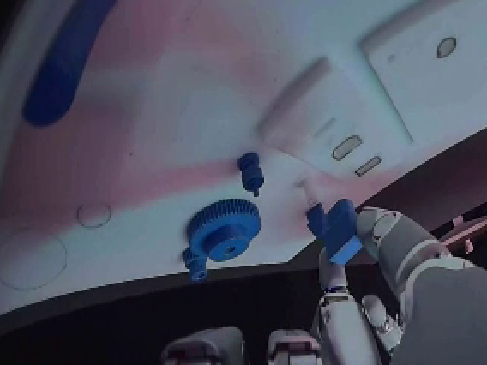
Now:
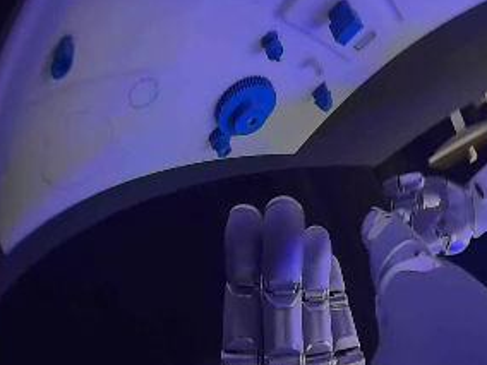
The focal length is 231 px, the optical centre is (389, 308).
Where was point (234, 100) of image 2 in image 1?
[207, 225]
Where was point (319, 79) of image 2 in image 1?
[313, 201]
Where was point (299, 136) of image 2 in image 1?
[290, 249]
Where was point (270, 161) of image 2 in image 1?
[258, 268]
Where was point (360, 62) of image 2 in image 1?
[362, 186]
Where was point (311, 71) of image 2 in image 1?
[302, 194]
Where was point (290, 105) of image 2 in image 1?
[279, 224]
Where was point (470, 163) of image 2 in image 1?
[467, 253]
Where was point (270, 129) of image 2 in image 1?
[256, 245]
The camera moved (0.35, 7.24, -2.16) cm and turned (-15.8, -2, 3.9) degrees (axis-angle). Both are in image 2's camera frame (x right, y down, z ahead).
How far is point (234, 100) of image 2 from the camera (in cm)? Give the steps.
In image 1: (207, 225)
Lens distortion: too large to triangulate
Estimated depth ≈ 14.2 cm
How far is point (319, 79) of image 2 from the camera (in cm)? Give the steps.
In image 1: (313, 201)
Lens distortion: too large to triangulate
Estimated depth ≈ 20.4 cm
